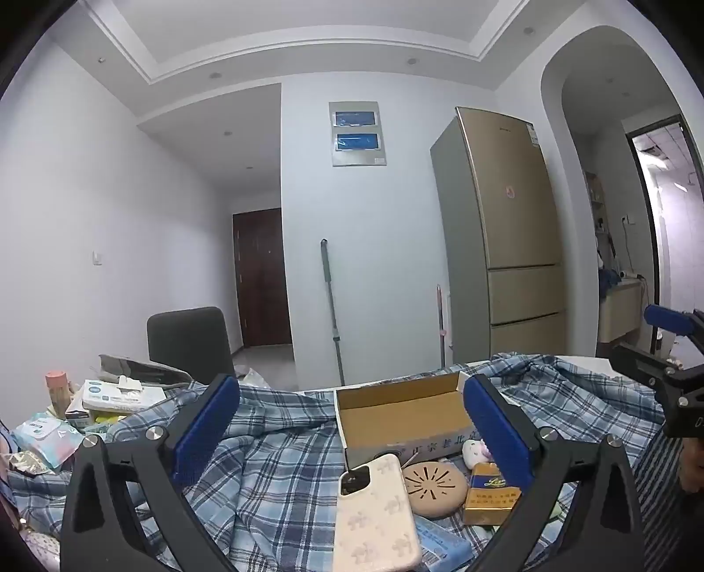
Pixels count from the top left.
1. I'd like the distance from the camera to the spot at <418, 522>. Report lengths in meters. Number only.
0.16
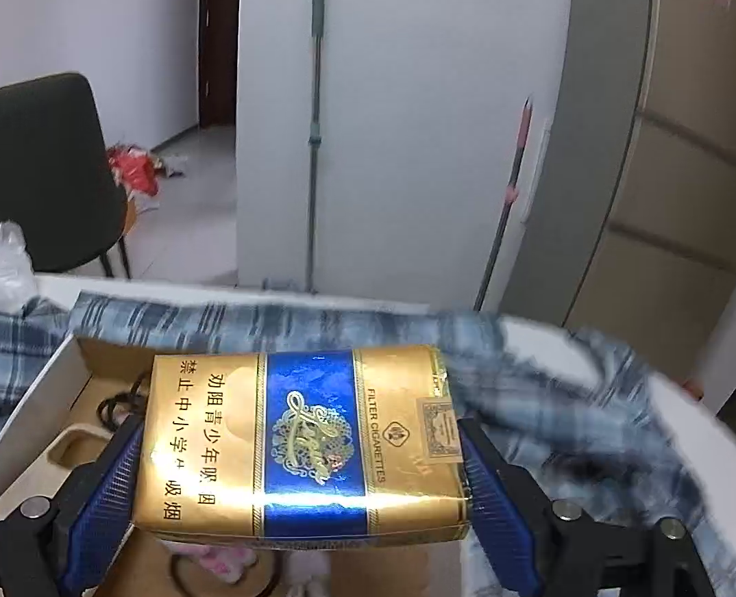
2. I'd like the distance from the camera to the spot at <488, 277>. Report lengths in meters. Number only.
1.08
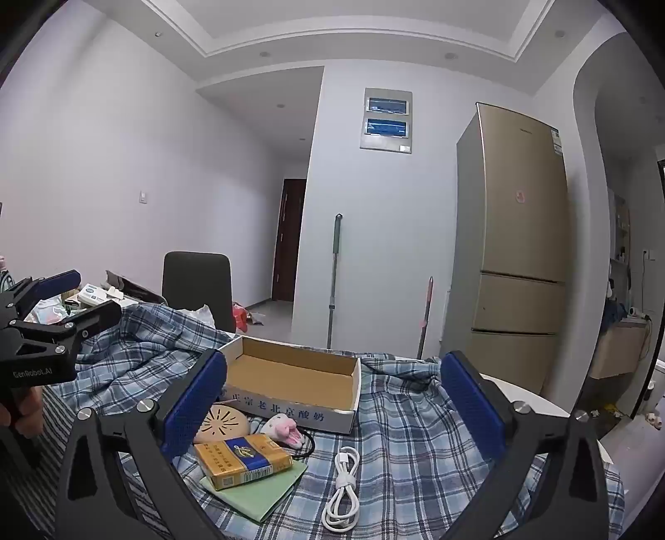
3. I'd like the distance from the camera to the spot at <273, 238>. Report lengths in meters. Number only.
4.28
